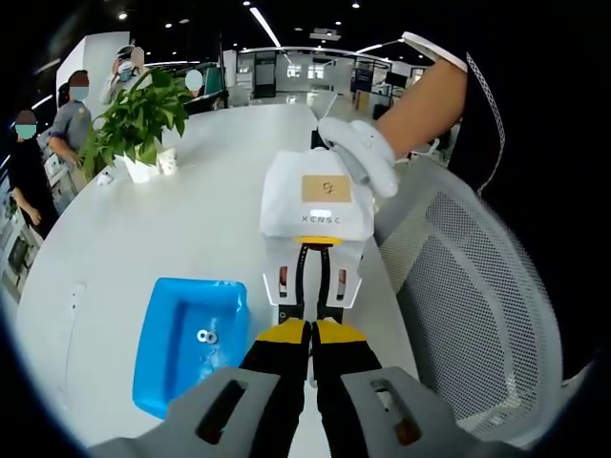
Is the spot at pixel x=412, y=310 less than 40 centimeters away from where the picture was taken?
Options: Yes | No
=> Yes
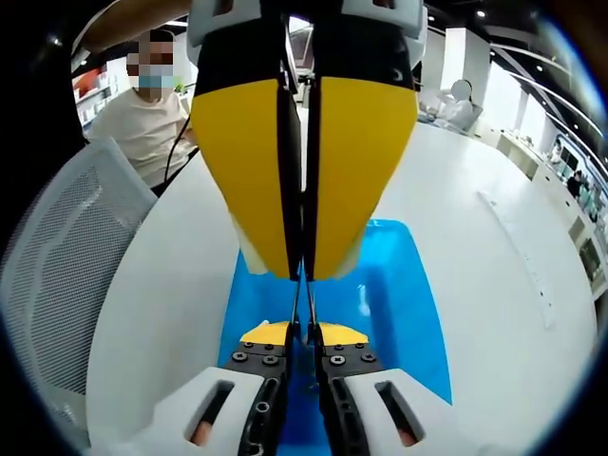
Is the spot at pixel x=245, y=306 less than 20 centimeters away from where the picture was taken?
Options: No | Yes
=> Yes
